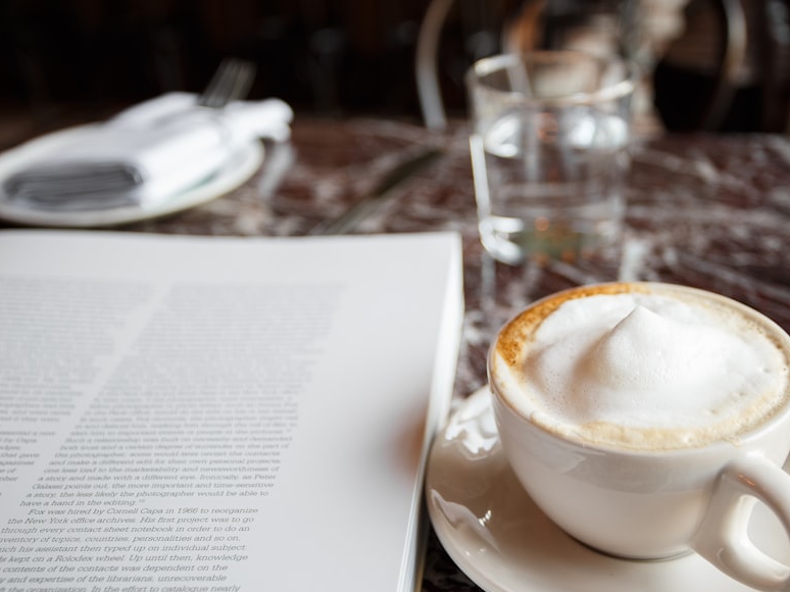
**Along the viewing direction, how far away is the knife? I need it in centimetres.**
64.7cm

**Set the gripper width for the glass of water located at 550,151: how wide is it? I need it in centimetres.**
8.0cm

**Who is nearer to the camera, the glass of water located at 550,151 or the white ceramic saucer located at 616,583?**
The white ceramic saucer

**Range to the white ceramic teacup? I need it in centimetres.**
34.5cm

